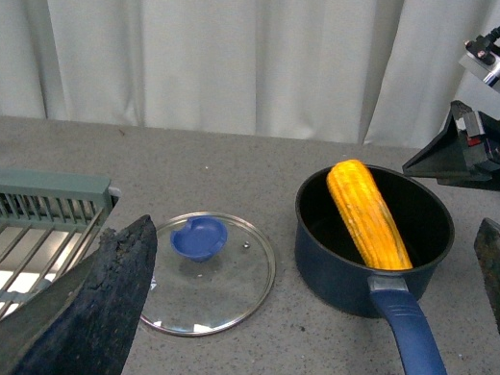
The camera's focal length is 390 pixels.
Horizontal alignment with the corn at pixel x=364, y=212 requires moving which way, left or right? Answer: Right
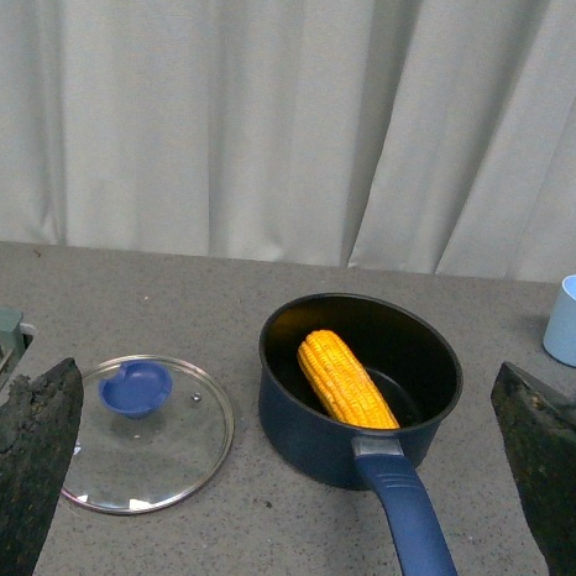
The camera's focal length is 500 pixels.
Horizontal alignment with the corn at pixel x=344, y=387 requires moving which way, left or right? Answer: Right
